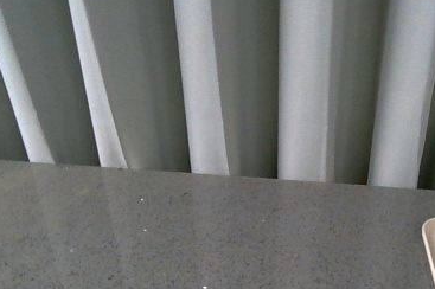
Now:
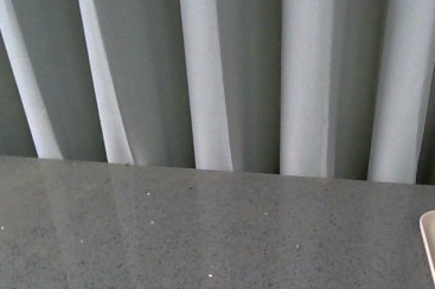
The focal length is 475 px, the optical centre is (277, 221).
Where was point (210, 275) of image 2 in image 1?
[204, 287]
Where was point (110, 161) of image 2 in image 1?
[103, 165]
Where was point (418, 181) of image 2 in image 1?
[420, 186]
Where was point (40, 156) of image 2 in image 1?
[31, 160]
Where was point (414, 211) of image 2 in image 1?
[416, 217]
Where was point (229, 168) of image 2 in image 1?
[225, 172]
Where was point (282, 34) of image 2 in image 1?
[280, 35]
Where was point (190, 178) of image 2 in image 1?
[185, 183]
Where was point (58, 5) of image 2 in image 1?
[47, 4]
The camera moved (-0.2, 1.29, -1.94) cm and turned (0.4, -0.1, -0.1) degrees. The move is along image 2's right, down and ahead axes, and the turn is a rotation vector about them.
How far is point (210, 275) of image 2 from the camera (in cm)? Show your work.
Same point in image 1: (204, 287)
Lens distortion: small
Corrected for the turn = (204, 287) rotated by (-0.4, 0.1, 0.1) degrees = (205, 290)
Disparity in y = 290 - 275 = 15 px
Pixels from centre = 290 - 221 = 69 px
Depth = (focal length · move down - pixels from centre · move ahead) / disparity = (475 · 1.29 - 69 · (-1.94)) / 15 = (612.75 - (-133.86)) / 15 = 746.61 / 15 = 49.8 cm
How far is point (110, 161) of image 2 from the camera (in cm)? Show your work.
Same point in image 1: (103, 165)
Lens distortion: small
Corrected for the turn = (103, 165) rotated by (-0.4, 0.1, 0.1) degrees = (104, 168)
Disparity in y = 168 - 161 = 7 px, too small to triangulate
Depth by eye ≈ 72.7 cm
